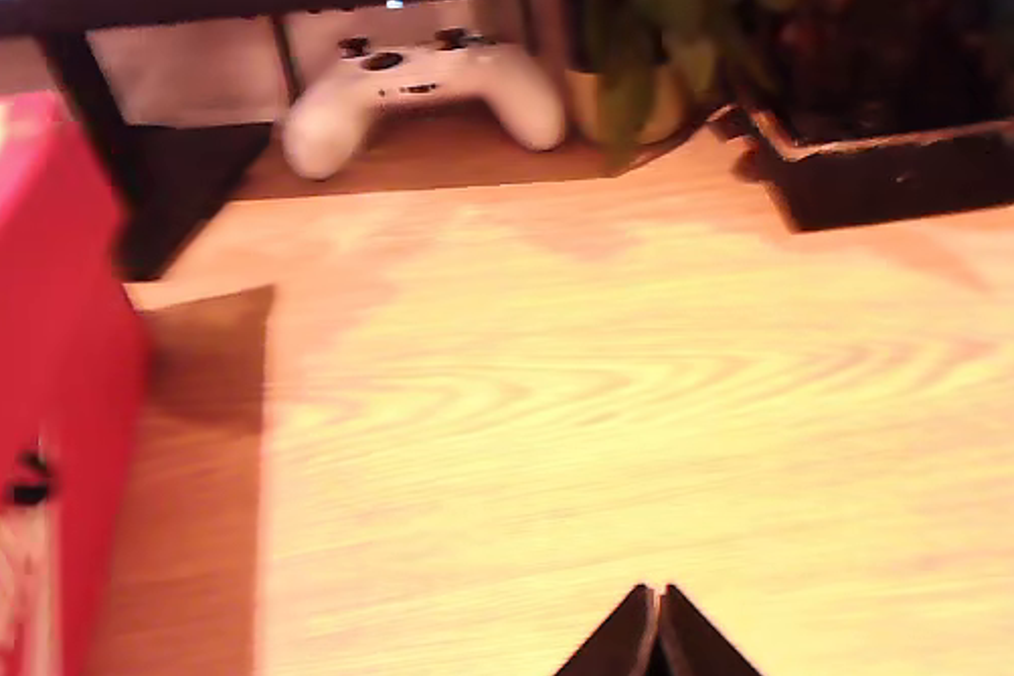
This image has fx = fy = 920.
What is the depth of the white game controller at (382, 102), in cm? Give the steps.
True size ≈ 15.0 cm
Edges: (285, 115), (548, 81)
Size in the image = √((548 - 285)² + (115 - 81)²) = 265 px
Distance = focal length · true size / size in the image = 920 · 15.0 / 265 = 52.1 cm
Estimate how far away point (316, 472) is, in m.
0.333
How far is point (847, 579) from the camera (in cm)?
27.2
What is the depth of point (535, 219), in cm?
46.9
